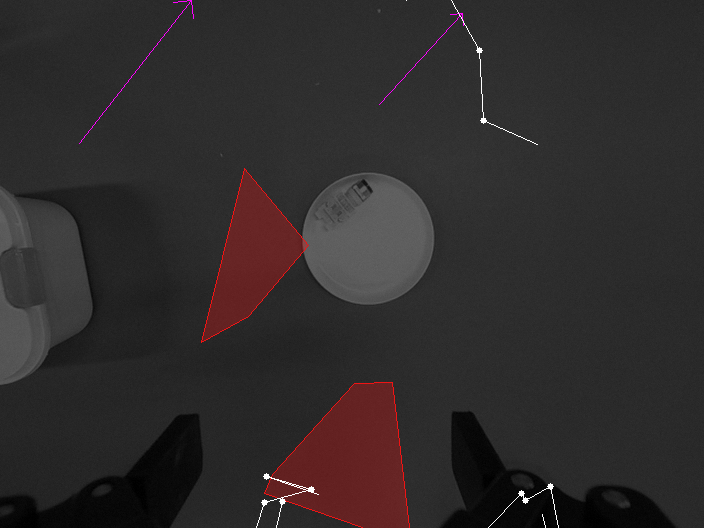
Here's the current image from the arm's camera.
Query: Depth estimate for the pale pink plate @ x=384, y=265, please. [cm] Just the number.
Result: 61.6
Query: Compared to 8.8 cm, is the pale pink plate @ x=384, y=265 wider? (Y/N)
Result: Y
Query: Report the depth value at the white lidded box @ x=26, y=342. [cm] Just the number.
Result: 47.7
